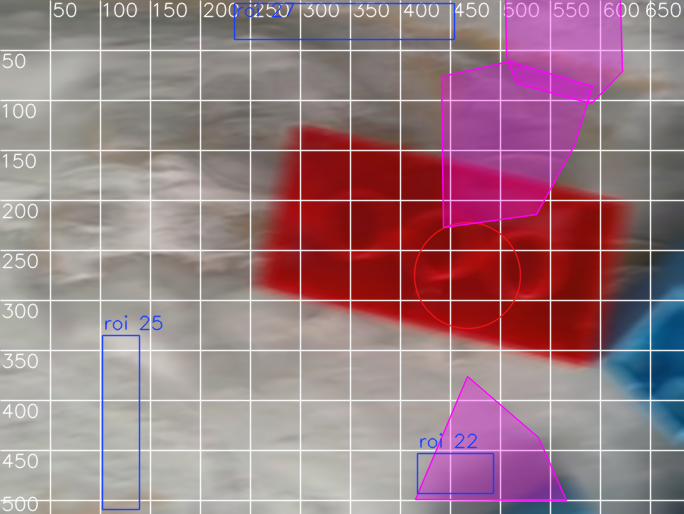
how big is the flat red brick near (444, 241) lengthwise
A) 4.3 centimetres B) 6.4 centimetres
B) 6.4 centimetres
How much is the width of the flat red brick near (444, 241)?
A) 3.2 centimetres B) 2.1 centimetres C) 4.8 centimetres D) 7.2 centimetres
A) 3.2 centimetres
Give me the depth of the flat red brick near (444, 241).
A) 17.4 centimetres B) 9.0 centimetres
A) 17.4 centimetres
